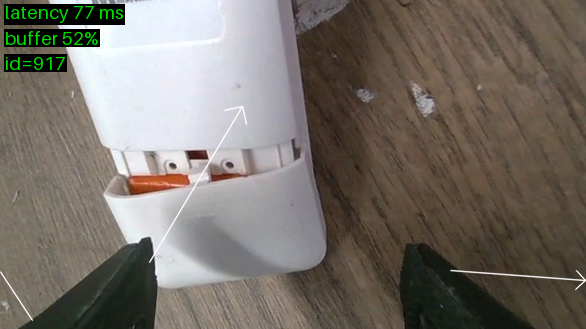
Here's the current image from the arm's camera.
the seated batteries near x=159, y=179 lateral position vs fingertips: 0.035 meters to the left.
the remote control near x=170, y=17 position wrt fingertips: 0.026 meters to the left; 0.052 meters up; 0.017 meters forward.
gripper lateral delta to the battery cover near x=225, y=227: 0.018 meters to the left.
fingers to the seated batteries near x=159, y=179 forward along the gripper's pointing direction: 0.020 meters.
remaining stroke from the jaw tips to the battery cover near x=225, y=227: 0.015 meters.
